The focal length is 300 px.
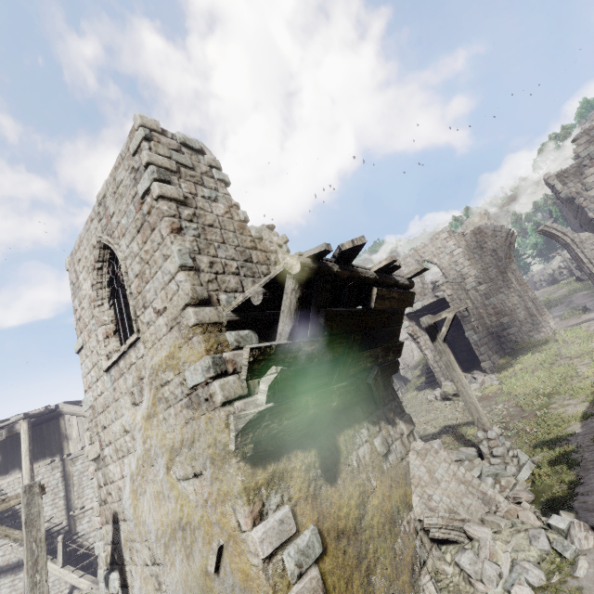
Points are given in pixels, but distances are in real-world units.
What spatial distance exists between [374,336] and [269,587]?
480 cm

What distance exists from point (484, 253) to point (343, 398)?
74.0ft

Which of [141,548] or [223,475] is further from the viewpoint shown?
[141,548]

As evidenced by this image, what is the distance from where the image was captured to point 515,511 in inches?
243

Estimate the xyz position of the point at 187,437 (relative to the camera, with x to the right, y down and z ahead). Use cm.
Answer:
(-184, 238, 502)

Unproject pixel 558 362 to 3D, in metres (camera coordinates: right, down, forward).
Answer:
(12.91, 3.23, 14.67)

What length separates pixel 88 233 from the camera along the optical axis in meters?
8.55

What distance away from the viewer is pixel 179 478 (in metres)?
5.17

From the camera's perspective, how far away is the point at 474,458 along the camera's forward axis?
346 inches

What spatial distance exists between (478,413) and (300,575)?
6796 mm

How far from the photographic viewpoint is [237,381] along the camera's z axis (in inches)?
194

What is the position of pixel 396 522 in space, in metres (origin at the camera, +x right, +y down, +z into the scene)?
(2.03, 4.58, 6.04)

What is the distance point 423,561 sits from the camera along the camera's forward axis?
237 inches

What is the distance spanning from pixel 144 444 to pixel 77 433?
16.0 meters

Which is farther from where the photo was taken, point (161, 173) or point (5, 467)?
point (5, 467)

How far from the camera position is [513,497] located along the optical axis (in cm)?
686

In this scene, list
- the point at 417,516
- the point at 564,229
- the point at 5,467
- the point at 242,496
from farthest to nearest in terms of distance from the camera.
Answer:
the point at 564,229 → the point at 5,467 → the point at 417,516 → the point at 242,496

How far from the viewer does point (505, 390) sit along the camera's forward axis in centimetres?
1409

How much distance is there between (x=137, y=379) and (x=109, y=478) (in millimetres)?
2996

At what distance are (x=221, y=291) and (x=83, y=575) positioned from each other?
54.9 feet

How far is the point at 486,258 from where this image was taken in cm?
2311

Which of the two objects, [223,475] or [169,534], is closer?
[223,475]

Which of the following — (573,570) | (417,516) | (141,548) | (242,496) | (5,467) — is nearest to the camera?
(242,496)
